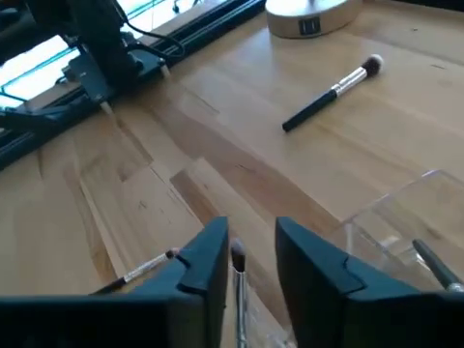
> Determine how far the end effector tips are from the cup near (x=414, y=217). Reply in plain English.
It's 7.1 inches.
